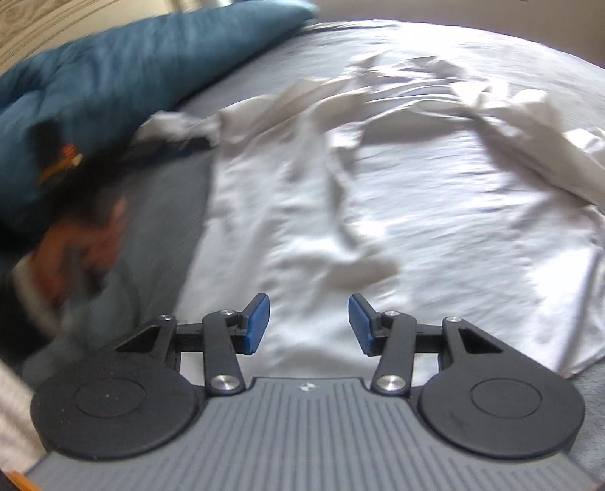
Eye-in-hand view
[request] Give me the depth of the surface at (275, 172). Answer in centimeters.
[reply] 35.0 centimeters.
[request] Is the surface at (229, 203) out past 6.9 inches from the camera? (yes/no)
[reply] Yes.
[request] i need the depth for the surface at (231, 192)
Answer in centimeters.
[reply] 35.1 centimeters.
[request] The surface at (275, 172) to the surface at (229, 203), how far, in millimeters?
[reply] 70 millimeters.
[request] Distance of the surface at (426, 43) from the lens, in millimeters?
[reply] 578 millimeters.
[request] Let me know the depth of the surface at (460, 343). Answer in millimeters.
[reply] 70 millimeters.
